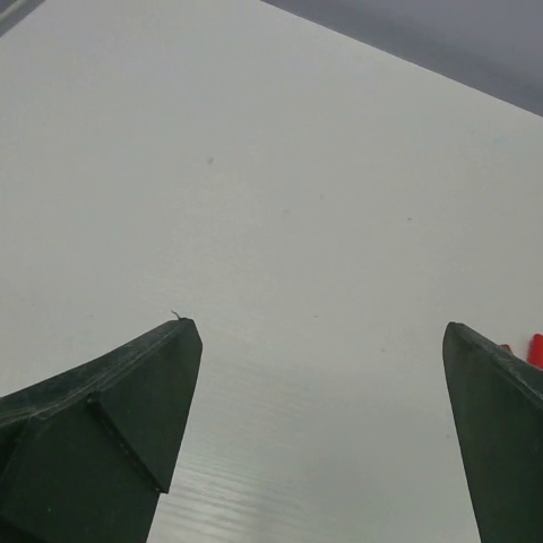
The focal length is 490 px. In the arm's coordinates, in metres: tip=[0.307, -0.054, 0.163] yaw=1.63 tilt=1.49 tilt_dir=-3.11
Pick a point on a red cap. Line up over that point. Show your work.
Red cap: pixel (537, 350)
Going straight down, the gripper lands at: (251, 457)
Gap right in the picture ~ 0.202 m
Gap up in the picture ~ 0.090 m
Picture right, in the arm's axes = (cos(yaw), sin(yaw)) = (cos(1.63), sin(1.63)) = (-0.059, 0.998)
Picture up, in the arm's axes = (-sin(yaw), cos(yaw)) = (-0.998, -0.059)
Move = gap right * picture right + gap up * picture up = 0.202 * (-0.059, 0.998) + 0.090 * (-0.998, -0.059) = (-0.102, 0.196) m
Target = tip + move = (0.307, -0.054) + (-0.102, 0.196) = (0.205, 0.142) m
Length of the move = sqrt((-0.102)**2 + 0.196**2) = 0.221 m
Lined up already (within 0.02 m)? 0.221 >= 0.02, so no
